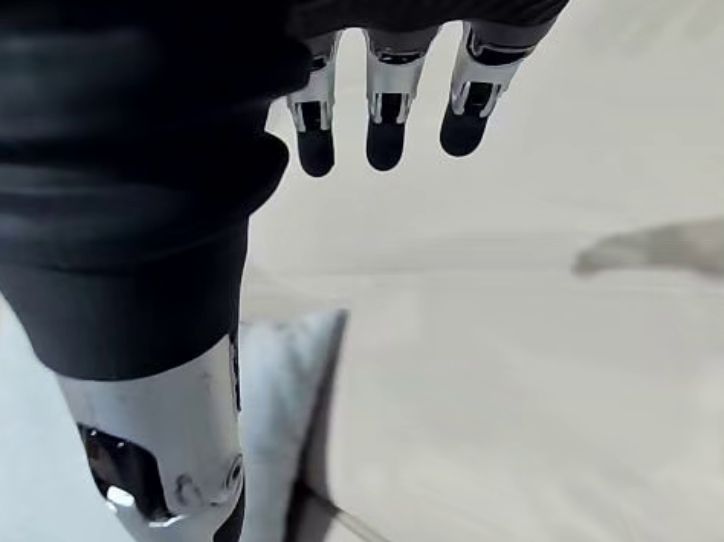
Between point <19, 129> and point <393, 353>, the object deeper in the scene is point <393, 353>.
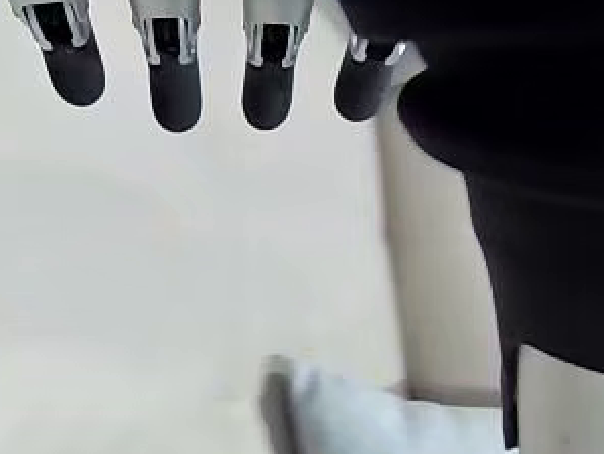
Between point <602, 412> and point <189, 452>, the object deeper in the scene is point <189, 452>.
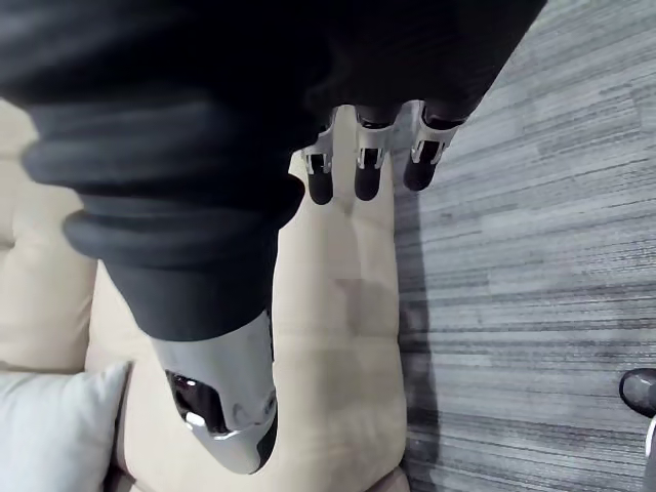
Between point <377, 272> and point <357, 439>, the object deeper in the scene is point <377, 272>.
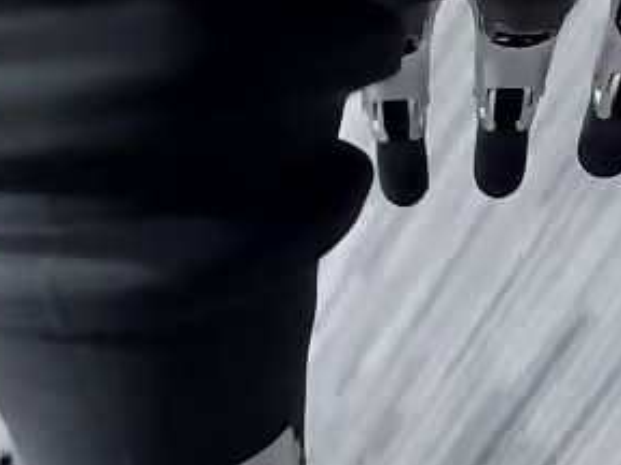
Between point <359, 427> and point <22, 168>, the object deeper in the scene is point <359, 427>.
